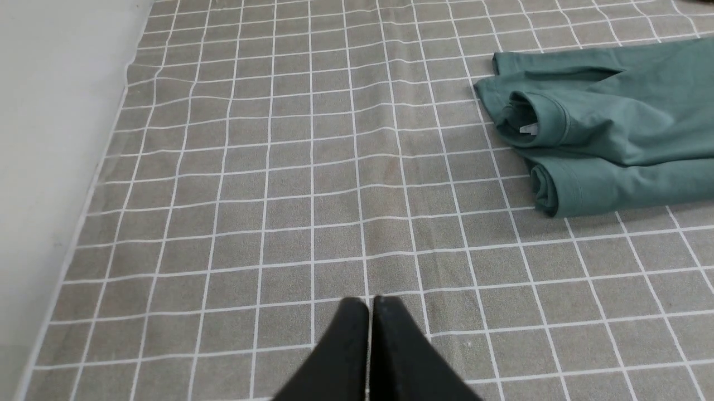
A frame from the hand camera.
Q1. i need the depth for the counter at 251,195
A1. It's roughly 0.500 m from the lens.

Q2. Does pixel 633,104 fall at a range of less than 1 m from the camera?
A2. Yes

